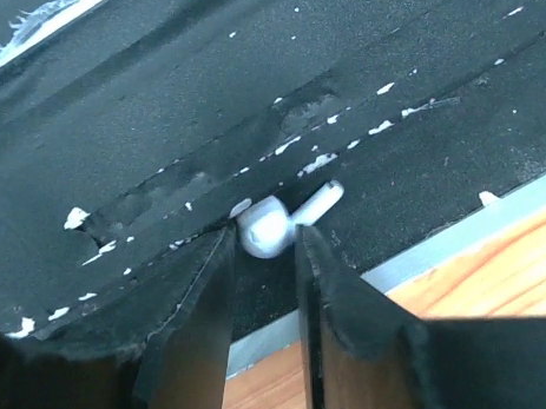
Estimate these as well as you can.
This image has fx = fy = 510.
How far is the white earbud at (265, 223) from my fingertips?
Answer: Approximately 1.9 centimeters.
